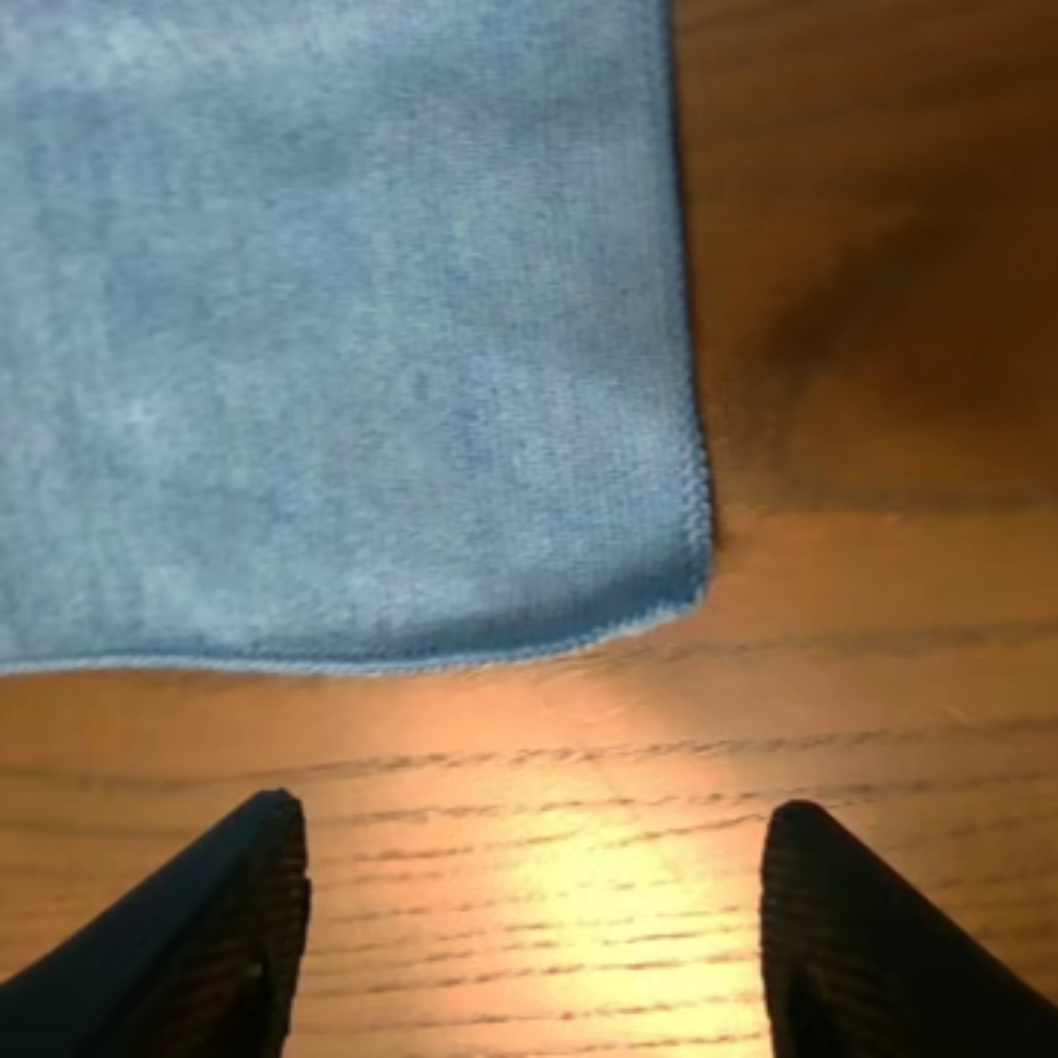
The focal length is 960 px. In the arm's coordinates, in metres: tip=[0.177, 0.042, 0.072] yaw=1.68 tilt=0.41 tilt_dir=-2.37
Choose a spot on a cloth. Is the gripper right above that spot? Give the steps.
Cloth: at (145, 348)
Going straight down, the gripper lands at: (653, 666)
Offset right in the image ≈ -0.103 m
Offset up in the image ≈ 0.060 m
Image right, in the arm's axes = (cos(yaw), sin(yaw)) = (cos(1.68), sin(1.68)) = (-0.109, 0.994)
Image up, in the arm's axes = (-sin(yaw), cos(yaw)) = (-0.994, -0.109)
Move = offset right × image right + offset up × image up = -0.103 × (-0.109, 0.994) + 0.060 × (-0.994, -0.109) = (-0.048, -0.109) m
Target = tip + move = (0.177, 0.042) + (-0.048, -0.109) = (0.129, -0.067) m
Length of the move = √((-0.048)² + (-0.109)²) = 0.119 m
Lined up (within 0.02 m)? 0.119 ≥ 0.02, so no
